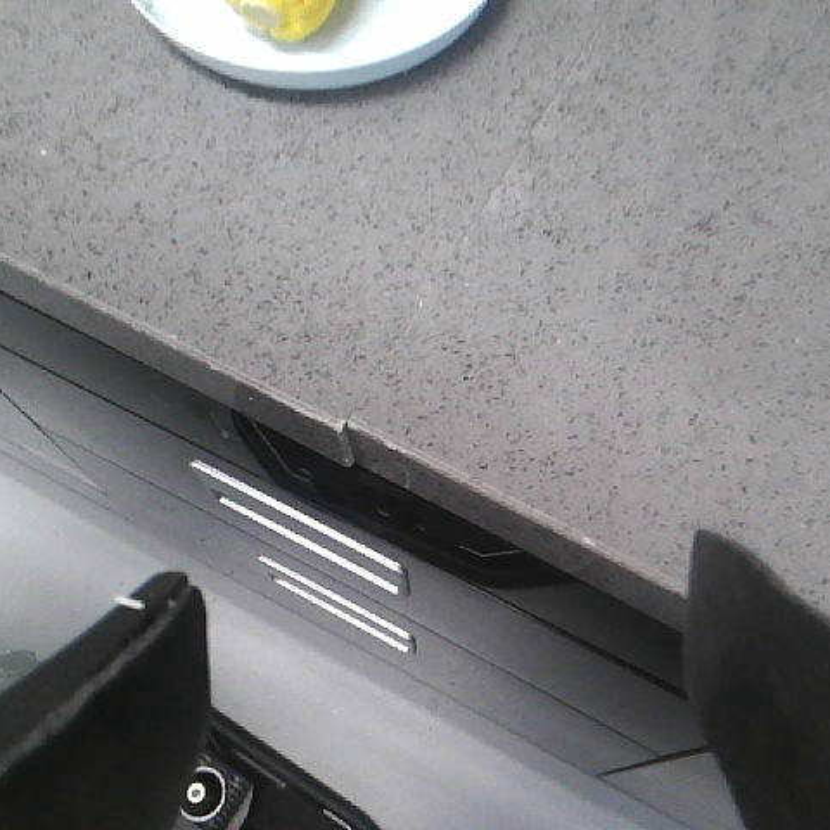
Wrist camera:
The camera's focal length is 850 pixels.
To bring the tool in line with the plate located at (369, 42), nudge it left.
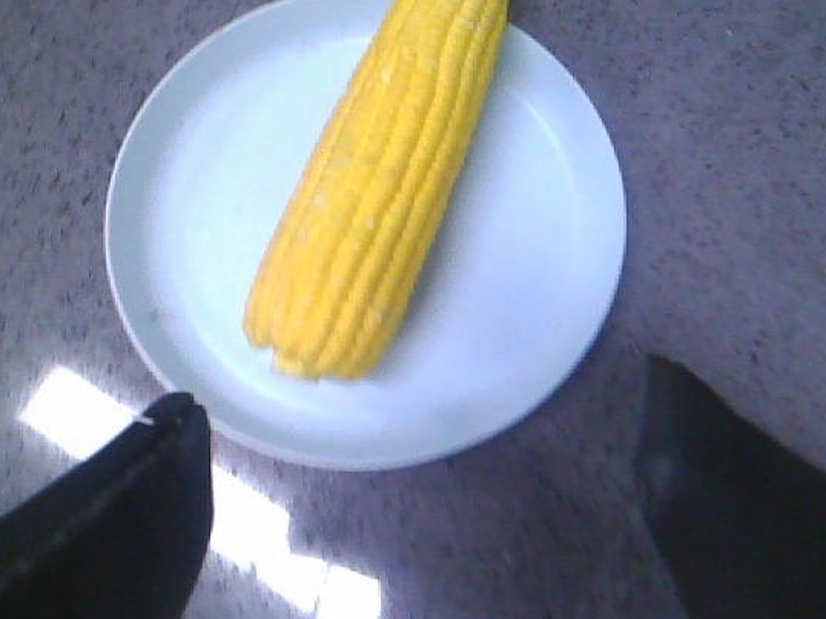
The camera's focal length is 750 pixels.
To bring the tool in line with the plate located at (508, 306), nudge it right.
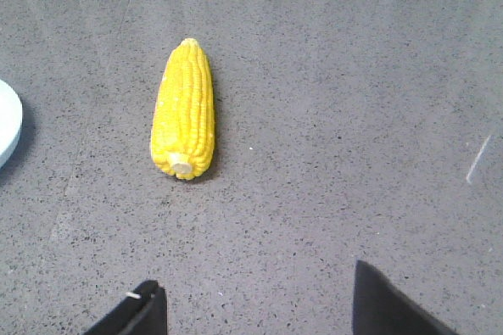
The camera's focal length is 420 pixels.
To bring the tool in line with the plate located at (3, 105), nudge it left.
